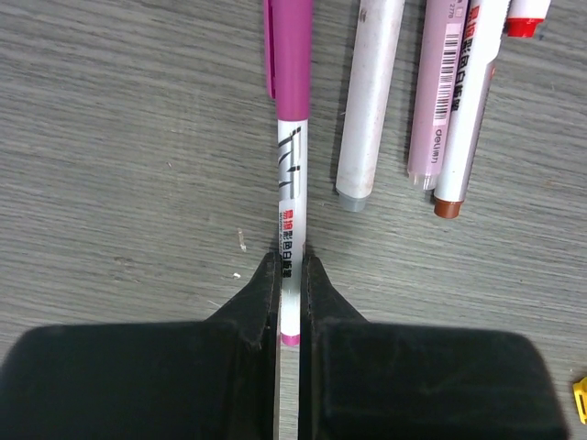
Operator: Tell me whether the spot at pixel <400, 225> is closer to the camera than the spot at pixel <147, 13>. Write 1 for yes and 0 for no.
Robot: 0
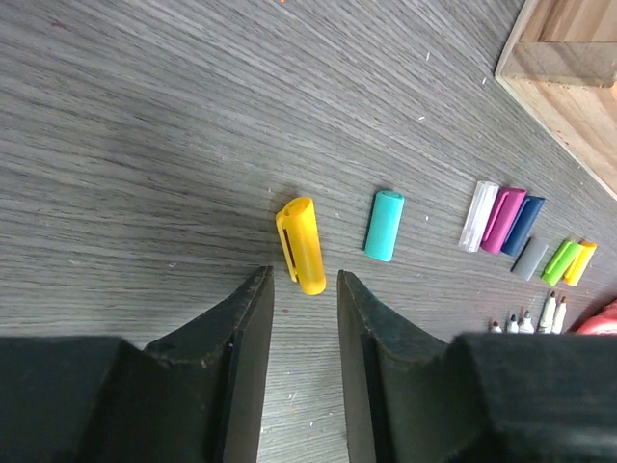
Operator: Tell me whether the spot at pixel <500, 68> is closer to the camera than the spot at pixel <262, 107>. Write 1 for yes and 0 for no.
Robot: 0
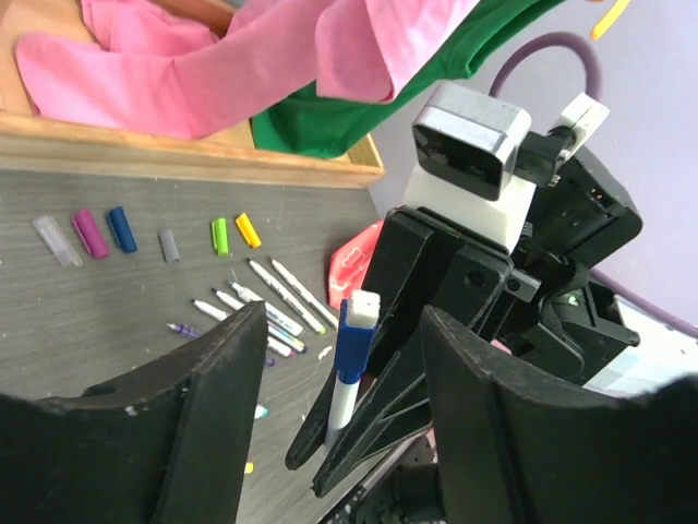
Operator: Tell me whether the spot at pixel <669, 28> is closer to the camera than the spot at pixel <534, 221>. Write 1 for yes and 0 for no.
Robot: 0
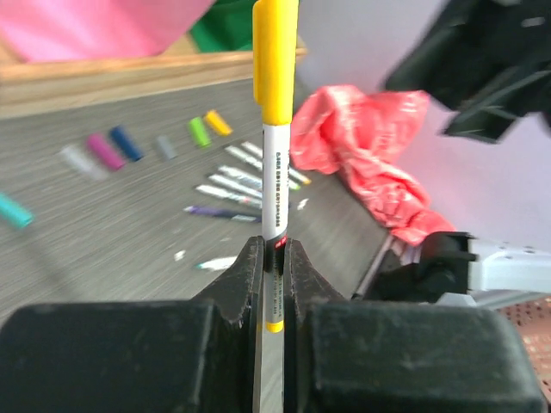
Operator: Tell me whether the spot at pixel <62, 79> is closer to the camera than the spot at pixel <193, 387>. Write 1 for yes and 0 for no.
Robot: 0
